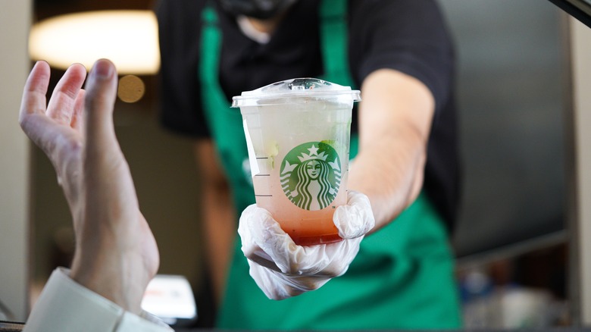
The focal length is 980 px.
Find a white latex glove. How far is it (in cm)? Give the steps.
Pixel: (295, 259)
Edge pixels: (248, 264), (373, 226)
Span in the image = √((373 − 248)² + (264 − 226)²) = 131 px
Real span ≈ 10.2 cm
Distance from the camera = focal length × real span ÷ span in the image = 980 × 10.2 ÷ 131 = 76.3 cm
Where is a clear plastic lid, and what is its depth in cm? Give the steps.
Pixel: (295, 92)
Edge pixels: (232, 98), (358, 90)
Span in the image = √((358 − 232)² + (98 − 90)²) = 126 px
Real span ≈ 10.0 cm
Distance from the camera = focal length × real span ÷ span in the image = 980 × 10.0 ÷ 126 = 77.8 cm
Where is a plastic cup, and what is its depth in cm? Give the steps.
Pixel: (300, 152)
Edge pixels: (292, 79), (309, 245)
Span in the image = √((309 − 292)² + (245 − 79)²) = 167 px
Real span ≈ 12.9 cm
Distance from the camera = focal length × real span ÷ span in the image = 980 × 12.9 ÷ 167 = 75.7 cm
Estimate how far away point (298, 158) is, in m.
0.744
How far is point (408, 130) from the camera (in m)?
1.130
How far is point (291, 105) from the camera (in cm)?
76.9
